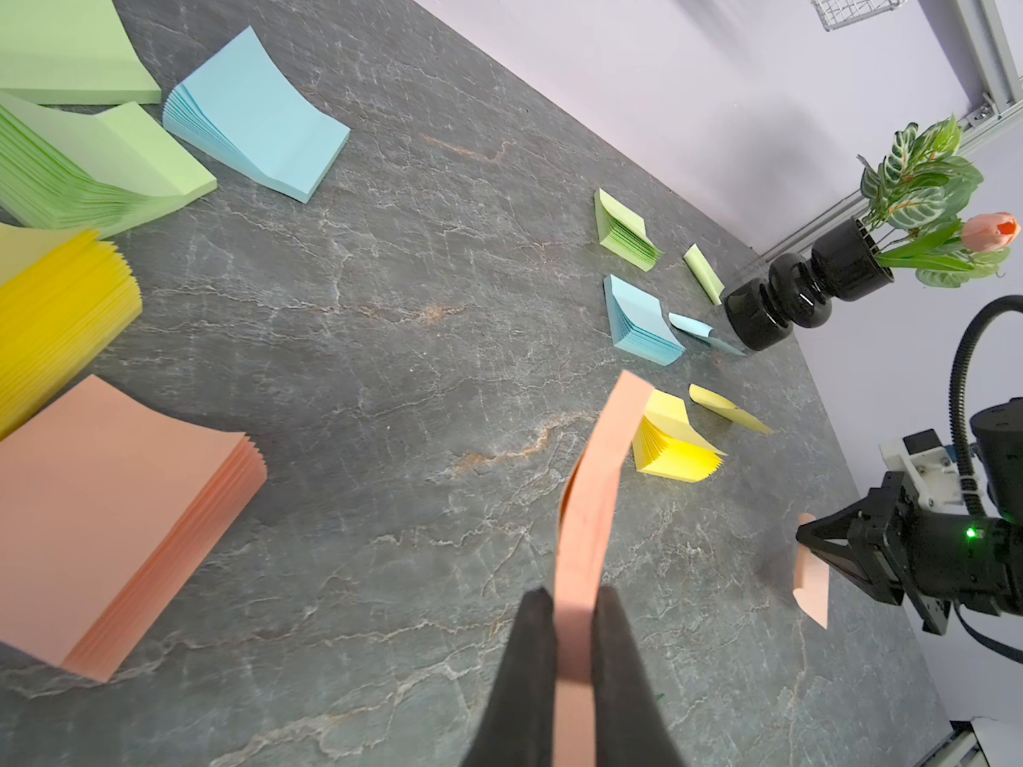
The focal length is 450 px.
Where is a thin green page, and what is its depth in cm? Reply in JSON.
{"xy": [20, 23], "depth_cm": 21.5}
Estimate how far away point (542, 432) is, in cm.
32.9
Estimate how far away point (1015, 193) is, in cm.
66.1
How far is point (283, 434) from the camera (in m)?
0.223
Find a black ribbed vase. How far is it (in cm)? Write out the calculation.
Position in the image: (782, 301)
Endpoints: (784, 254), (825, 321)
Span in pixels = √((825 − 784)² + (321 − 254)²) = 79 px
True span ≈ 9.7 cm
Depth = focal length × true span ÷ span in pixels = 450 × 9.7 ÷ 79 = 55.3 cm
